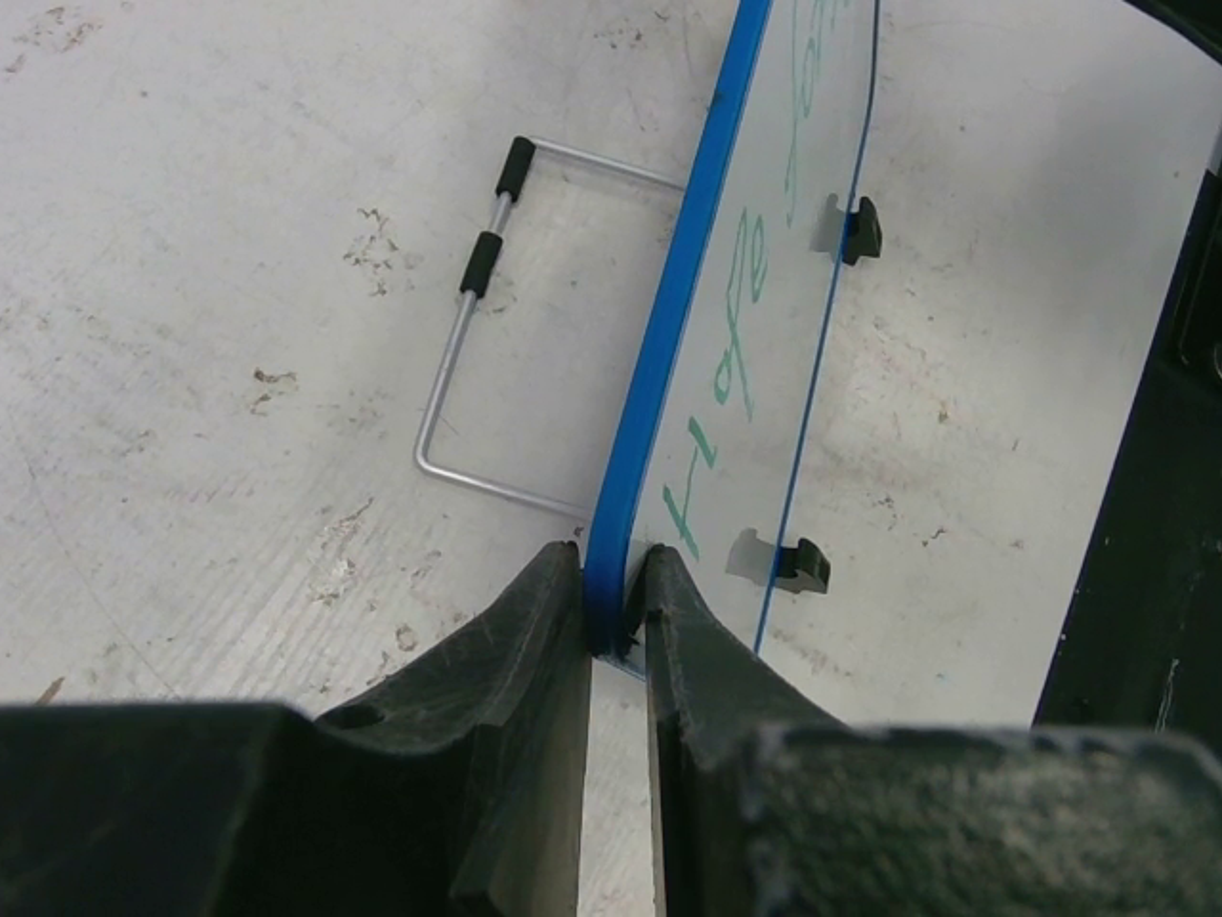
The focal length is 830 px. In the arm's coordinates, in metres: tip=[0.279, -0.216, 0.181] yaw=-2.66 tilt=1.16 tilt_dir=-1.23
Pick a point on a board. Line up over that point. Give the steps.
Board: pixel (697, 482)
Where the gripper would land: (489, 625)
Offset right in the picture ~ 0.018 m
Offset up in the picture ~ 0.018 m
Picture right, in the arm's axes = (cos(yaw), sin(yaw)) = (cos(-2.66), sin(-2.66)) = (-0.886, -0.463)
Picture up, in the arm's axes = (-sin(yaw), cos(yaw)) = (0.463, -0.886)
Move = offset right * picture right + offset up * picture up = 0.018 * (-0.886, -0.463) + 0.018 * (0.463, -0.886) = (-0.008, -0.024) m
Target = tip + move = (0.279, -0.216) + (-0.008, -0.024) = (0.271, -0.240) m
Length of the move = sqrt((-0.008)**2 + (-0.024)**2) = 0.025 m
Lined up already (within 0.02 m)? 0.025 >= 0.02, so no
